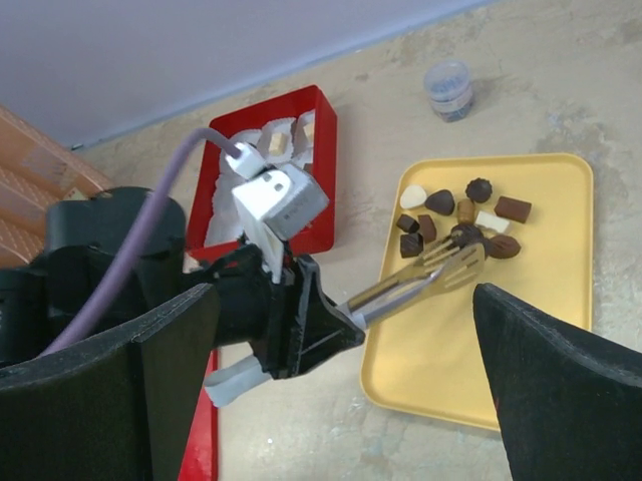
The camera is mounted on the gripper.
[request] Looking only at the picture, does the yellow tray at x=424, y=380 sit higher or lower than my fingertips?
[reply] The yellow tray at x=424, y=380 is lower in the picture.
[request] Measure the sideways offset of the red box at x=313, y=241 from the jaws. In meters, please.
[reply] Probably 0.044 m left.
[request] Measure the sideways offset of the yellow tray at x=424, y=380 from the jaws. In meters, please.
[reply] Probably 0.080 m right.
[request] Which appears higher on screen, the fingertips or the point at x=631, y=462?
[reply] In the image, the fingertips appear higher than the point at x=631, y=462.
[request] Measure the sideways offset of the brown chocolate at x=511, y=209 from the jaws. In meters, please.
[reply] Probably 0.180 m right.
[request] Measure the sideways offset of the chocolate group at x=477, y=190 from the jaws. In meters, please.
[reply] Probably 0.149 m right.
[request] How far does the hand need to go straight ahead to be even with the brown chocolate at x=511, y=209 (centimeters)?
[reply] I'd say 25.0 cm.
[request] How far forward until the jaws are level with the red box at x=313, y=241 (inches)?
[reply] Looks like 10.6 in.
